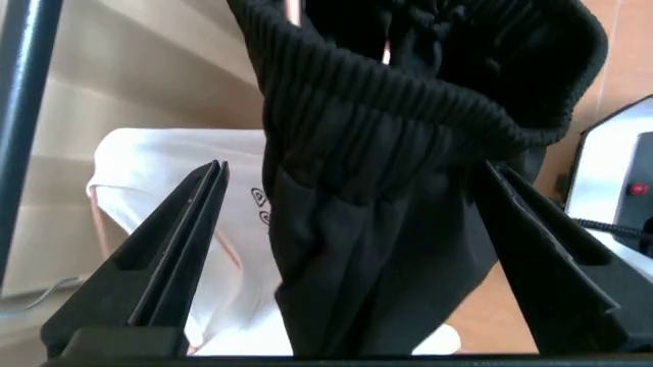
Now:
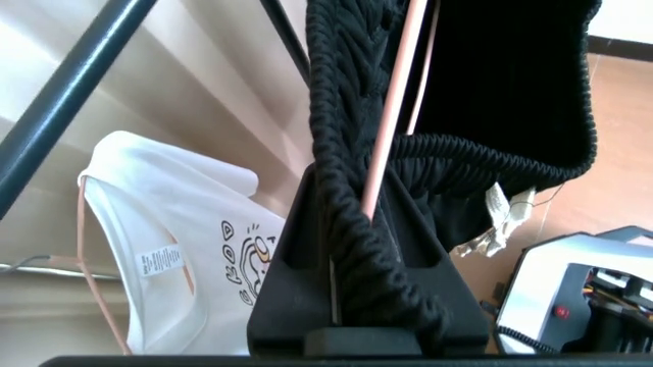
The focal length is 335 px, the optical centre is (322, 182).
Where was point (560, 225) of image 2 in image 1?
[621, 95]
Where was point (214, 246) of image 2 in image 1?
[250, 216]
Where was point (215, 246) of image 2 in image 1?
[251, 215]
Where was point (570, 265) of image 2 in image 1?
[642, 136]
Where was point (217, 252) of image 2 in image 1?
[255, 220]
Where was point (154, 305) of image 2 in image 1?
[204, 290]
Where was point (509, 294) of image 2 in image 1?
[574, 183]
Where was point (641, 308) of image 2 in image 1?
out of view
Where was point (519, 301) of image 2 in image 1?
[587, 188]
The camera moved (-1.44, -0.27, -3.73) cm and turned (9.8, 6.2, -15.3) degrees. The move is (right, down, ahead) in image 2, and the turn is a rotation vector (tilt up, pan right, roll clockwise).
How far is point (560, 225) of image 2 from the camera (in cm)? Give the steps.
Same point in image 1: (621, 95)
Lens distortion: small
Corrected for the turn = (621, 95) rotated by (-9.8, -6.2, 15.3) degrees = (563, 227)
Parallax in x = 563 - 560 = 3 px, too small to triangulate
Depth by eye ≈ 116.1 cm
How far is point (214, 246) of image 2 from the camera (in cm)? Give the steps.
Same point in image 1: (250, 216)
Lens distortion: small
Corrected for the turn = (250, 216) rotated by (-9.8, -6.2, 15.3) degrees = (194, 250)
Parallax in x = 194 - 214 = -20 px
Pixels from centre = 194 - 322 = -128 px
Depth = (focal length × move right - pixels from centre × move ahead) / parallax = (335 × (-1.44) - (-128) × (-3.73)) / (-20) = (-482.4 - 477.44) / (-20) = -959.84 / (-20) = 48.0 cm
